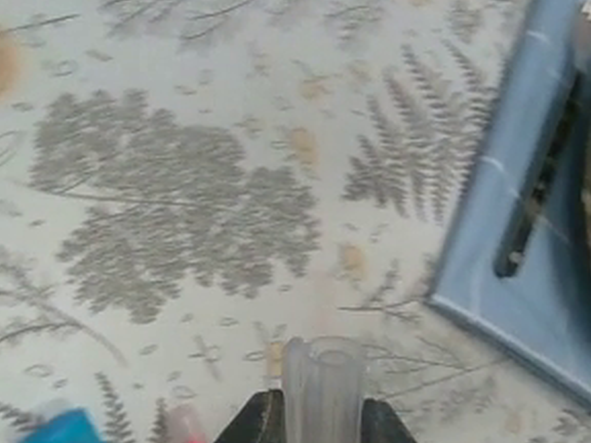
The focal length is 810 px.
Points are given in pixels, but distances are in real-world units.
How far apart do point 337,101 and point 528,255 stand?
149mm

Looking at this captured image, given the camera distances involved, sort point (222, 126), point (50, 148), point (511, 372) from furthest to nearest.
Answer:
point (511, 372) → point (222, 126) → point (50, 148)

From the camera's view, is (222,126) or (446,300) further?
(446,300)

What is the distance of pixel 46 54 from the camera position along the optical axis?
306mm

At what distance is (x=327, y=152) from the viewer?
1.241 ft

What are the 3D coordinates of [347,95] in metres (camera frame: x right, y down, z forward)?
(0.025, -0.058, 0.388)

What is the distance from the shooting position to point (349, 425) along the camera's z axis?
13.9 centimetres

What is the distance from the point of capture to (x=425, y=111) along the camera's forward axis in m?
0.417

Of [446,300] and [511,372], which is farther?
[511,372]

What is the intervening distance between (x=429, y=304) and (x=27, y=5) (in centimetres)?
22.8

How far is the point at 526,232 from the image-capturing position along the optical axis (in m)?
0.444

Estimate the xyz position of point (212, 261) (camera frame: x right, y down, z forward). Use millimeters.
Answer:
(-34, 17, 338)

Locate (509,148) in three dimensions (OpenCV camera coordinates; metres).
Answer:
(0.117, -0.039, 0.441)

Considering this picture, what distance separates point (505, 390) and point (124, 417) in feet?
0.742

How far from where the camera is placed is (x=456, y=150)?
1.407ft

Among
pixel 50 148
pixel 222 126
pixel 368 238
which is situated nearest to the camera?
pixel 50 148

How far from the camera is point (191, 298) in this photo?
0.331 meters

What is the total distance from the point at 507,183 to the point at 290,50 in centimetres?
14.7

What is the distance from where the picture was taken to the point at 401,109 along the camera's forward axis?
407 millimetres

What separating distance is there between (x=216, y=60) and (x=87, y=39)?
0.056 meters

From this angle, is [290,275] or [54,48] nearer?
[54,48]

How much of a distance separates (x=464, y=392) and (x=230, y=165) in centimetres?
17.9

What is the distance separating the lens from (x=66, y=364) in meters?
0.298
